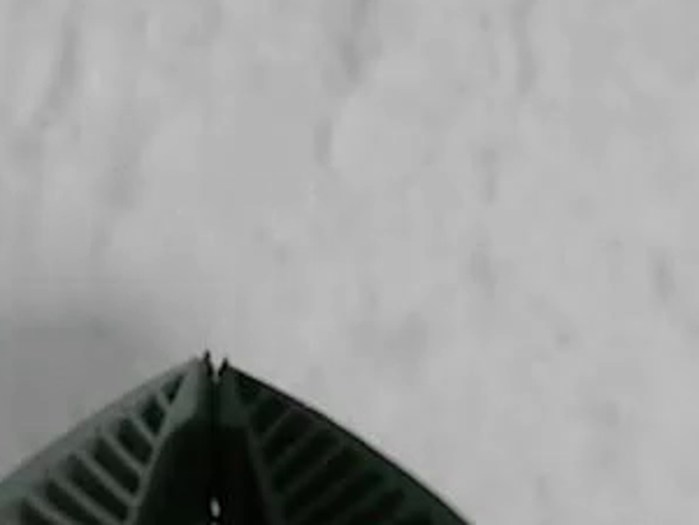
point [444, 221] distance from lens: 15 centimeters
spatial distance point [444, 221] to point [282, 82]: 3 centimeters
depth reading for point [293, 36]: 15 centimeters
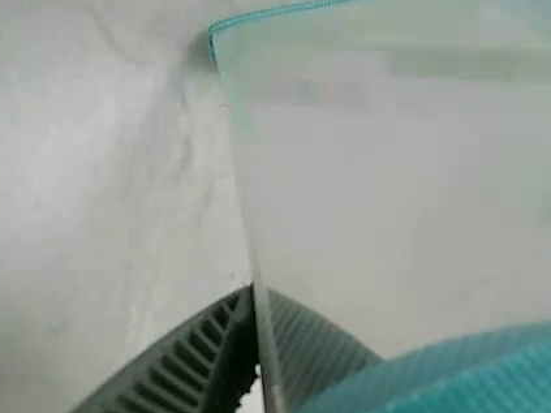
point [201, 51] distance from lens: 24 centimeters
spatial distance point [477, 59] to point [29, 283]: 21 centimeters
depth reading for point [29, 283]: 27 centimeters
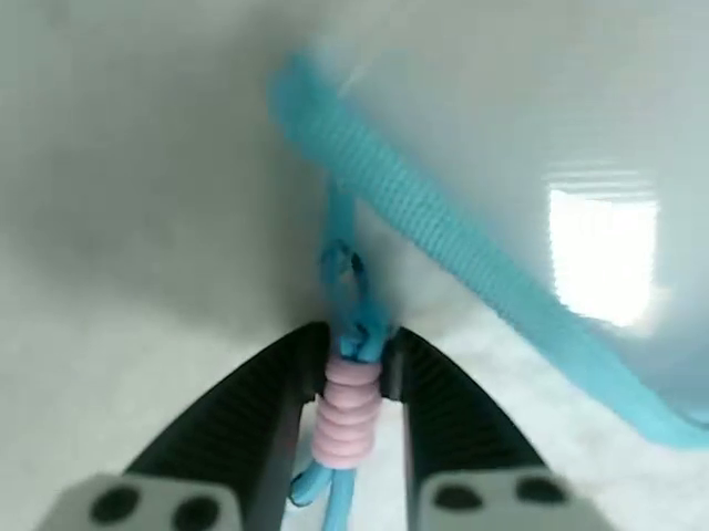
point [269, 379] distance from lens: 11 centimeters
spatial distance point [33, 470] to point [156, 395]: 5 centimeters
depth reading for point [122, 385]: 14 centimeters
